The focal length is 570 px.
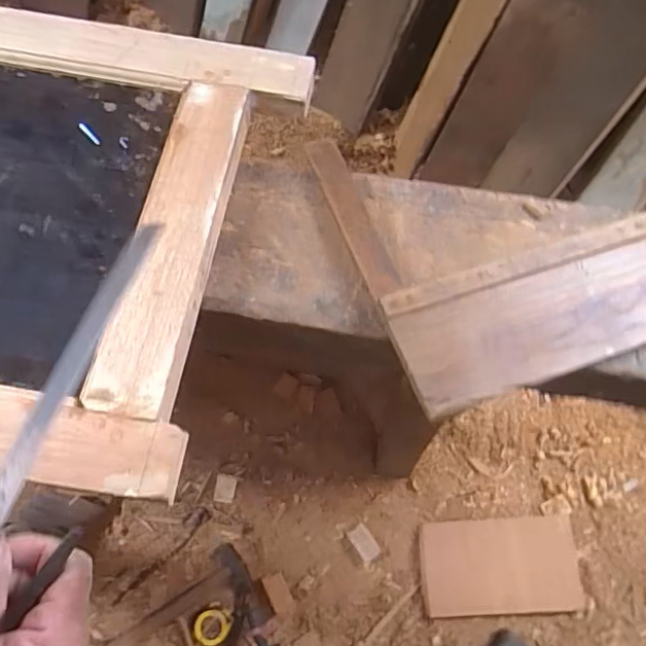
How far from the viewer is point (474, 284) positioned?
0.52 meters

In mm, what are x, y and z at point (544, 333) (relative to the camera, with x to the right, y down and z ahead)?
(199, 10, 516)

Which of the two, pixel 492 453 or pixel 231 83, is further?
pixel 492 453

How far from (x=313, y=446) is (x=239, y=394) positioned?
0.566 feet

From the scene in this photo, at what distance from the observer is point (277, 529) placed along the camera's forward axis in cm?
103.3

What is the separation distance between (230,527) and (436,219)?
707mm

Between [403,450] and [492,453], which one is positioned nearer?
[403,450]

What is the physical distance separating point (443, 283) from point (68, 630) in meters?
0.38

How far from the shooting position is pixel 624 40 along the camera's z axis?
778mm

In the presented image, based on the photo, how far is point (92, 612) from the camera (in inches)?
38.72

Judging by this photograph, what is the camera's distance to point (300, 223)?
0.58 metres

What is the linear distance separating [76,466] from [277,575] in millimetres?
650

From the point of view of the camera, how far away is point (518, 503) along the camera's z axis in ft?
3.37

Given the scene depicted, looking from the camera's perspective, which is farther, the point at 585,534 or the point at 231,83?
the point at 585,534

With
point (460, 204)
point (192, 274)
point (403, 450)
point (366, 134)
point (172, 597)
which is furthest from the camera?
point (366, 134)

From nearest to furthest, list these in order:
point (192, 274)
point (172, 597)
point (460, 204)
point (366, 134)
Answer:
point (192, 274)
point (460, 204)
point (172, 597)
point (366, 134)

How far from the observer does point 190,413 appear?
108.2cm

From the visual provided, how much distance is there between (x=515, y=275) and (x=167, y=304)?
318 mm

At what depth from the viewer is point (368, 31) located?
966 mm

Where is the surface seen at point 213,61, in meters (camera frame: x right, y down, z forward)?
(-0.117, -0.281, 0.615)

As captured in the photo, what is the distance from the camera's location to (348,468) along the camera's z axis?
105.5 cm

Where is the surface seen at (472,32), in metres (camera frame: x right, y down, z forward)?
(0.235, -0.455, 0.898)

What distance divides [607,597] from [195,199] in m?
0.93
